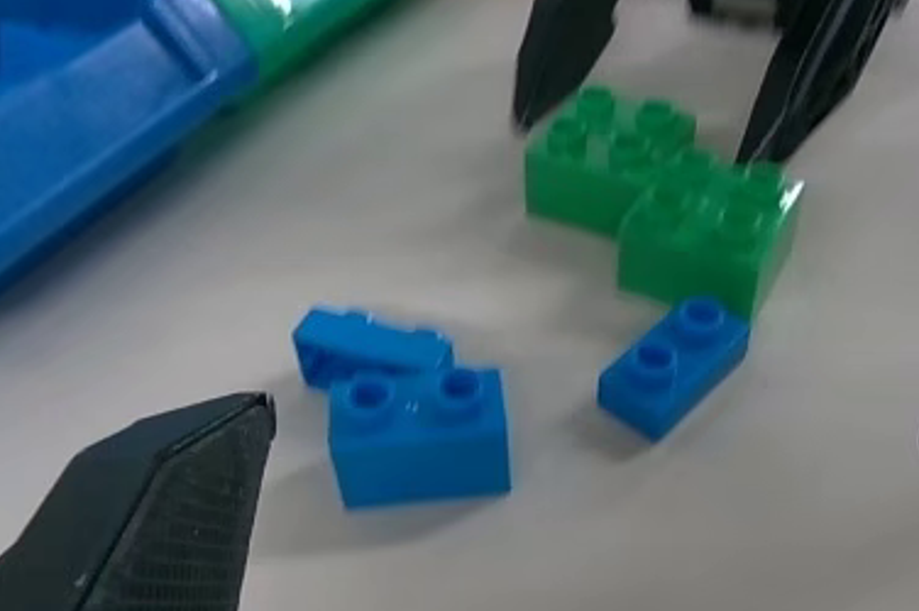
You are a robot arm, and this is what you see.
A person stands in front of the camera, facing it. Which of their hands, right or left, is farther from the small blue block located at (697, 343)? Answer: Right.
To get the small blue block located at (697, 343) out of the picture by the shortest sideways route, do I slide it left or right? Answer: Right.
